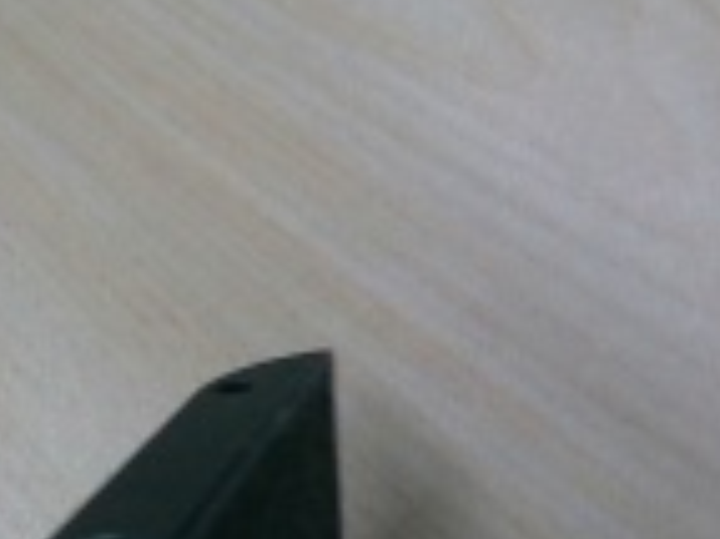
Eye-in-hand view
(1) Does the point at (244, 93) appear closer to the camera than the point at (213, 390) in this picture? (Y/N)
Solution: N
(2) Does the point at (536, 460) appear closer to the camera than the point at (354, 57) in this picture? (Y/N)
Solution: Y
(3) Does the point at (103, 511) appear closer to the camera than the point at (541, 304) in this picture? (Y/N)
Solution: Y
